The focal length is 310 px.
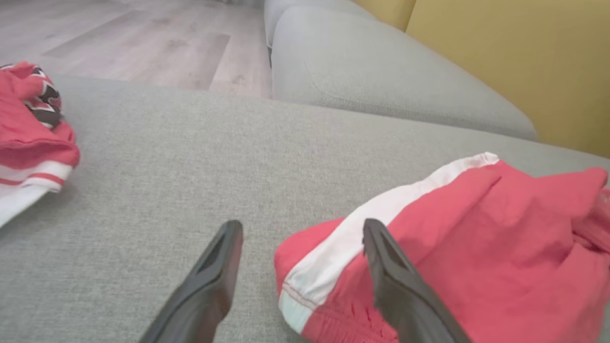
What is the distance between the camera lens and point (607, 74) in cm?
63.1

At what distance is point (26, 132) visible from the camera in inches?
7.09

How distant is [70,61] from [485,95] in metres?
1.575

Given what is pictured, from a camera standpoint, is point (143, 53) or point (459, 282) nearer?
point (459, 282)

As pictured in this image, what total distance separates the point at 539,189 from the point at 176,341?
0.834 feet

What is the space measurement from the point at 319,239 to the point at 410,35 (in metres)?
1.585

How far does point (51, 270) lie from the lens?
0.501ft

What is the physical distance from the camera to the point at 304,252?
0.157 m

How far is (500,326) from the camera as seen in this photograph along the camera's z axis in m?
0.150

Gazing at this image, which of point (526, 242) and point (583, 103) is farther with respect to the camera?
point (583, 103)

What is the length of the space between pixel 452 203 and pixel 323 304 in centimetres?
10.1

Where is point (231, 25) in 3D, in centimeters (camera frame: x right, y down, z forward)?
(-56.1, -112.1, 249.2)

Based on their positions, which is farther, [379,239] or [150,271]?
[150,271]

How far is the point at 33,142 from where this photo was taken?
0.579 feet

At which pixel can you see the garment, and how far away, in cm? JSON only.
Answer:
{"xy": [465, 267], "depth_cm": 17.8}

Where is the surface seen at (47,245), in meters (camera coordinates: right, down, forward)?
(-0.144, 0.041, 0.164)

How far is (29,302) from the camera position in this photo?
0.454ft

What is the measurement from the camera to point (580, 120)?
0.672 meters
